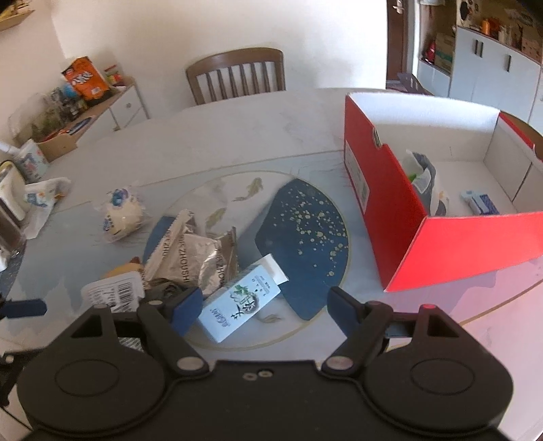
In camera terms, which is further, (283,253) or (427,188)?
(283,253)

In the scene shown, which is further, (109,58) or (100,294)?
(109,58)

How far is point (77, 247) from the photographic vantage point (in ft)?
1.07

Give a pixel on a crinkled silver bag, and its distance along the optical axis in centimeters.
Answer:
(190, 258), 22.9 centimeters

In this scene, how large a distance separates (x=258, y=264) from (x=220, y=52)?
1.18 metres

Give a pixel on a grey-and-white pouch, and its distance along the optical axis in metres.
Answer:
[428, 180], 0.208 metres

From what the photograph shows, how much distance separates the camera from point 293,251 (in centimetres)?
26.9

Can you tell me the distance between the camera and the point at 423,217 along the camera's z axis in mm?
138

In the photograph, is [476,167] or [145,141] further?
[145,141]

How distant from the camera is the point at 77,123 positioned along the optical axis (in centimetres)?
73.3

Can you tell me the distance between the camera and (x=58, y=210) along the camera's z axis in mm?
410

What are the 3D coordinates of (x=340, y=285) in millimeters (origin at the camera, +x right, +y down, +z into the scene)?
(73, 53, 236)

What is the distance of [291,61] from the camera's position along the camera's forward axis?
1030 millimetres

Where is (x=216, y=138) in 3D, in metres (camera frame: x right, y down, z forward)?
(-0.092, -0.177, 0.451)

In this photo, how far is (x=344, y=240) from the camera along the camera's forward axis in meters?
0.27

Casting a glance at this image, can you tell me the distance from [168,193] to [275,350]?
10.95 inches

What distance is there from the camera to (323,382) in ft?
0.16

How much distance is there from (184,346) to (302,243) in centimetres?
22.1

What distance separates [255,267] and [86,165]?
575 mm

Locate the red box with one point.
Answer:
(441,244)
